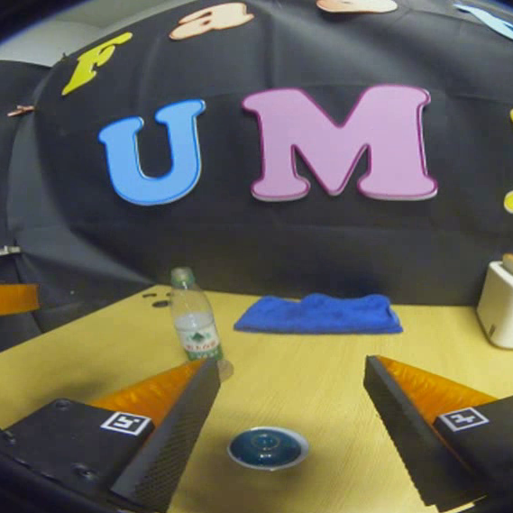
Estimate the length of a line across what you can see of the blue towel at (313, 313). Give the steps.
Real span ~ 33.8 cm
Edge pixels: (243, 313), (395, 313)
Span in the image = 395 - 243 = 152 px
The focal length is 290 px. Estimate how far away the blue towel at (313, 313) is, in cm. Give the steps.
Depth = focal length * real span / span in the image = 290 * 33.8 / 152 = 64.5 cm
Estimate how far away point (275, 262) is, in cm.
67.7
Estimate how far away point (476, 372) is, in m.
0.39
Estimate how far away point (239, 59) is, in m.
0.50
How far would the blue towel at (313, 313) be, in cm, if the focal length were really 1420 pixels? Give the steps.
Depth = focal length * real span / span in the image = 1420 * 33.8 / 152 = 315.8 cm
